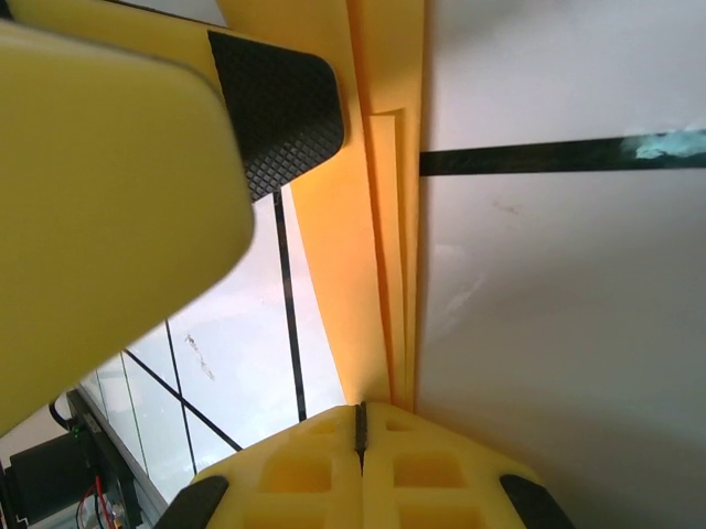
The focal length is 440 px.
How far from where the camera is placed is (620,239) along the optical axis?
2.12 inches

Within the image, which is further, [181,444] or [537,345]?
[181,444]

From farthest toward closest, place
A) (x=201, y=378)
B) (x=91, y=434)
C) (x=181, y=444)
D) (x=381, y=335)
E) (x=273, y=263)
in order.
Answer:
1. (x=91, y=434)
2. (x=181, y=444)
3. (x=201, y=378)
4. (x=273, y=263)
5. (x=381, y=335)

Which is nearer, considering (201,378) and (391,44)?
(391,44)

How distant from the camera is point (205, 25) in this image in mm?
68

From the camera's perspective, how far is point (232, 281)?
136mm

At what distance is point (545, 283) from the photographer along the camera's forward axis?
0.204ft

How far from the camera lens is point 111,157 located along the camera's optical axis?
2.6cm

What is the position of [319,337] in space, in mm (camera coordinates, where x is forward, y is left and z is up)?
(107, 8, -17)

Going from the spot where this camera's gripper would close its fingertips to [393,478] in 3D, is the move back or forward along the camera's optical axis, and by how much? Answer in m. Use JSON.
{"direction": "back", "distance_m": 0.029}

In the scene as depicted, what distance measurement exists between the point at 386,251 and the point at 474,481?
0.130 feet

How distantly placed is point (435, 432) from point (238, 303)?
0.080 metres

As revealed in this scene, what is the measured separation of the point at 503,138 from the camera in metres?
0.062

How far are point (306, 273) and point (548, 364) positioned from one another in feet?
0.193

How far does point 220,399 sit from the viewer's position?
0.166 metres

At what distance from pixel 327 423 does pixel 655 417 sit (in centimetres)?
5.2

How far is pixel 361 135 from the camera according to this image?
0.075 meters

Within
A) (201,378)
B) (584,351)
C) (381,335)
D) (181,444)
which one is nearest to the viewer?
(584,351)

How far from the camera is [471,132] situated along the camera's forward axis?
0.066 metres

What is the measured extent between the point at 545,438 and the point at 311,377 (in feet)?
0.204

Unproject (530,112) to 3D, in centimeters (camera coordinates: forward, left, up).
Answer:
(5.9, -2.4, 2.1)

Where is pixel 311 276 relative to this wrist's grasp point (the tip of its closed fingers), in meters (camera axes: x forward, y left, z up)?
(0.006, 0.011, 0.033)

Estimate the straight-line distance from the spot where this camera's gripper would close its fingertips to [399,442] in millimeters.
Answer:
22

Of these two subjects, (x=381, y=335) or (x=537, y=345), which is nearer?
(x=537, y=345)

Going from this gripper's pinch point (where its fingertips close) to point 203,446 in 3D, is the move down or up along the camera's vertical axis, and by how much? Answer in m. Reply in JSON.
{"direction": "down", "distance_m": 0.045}

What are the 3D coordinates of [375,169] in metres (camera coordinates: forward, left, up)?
(0.075, -0.004, 0.017)

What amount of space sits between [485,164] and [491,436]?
0.046m
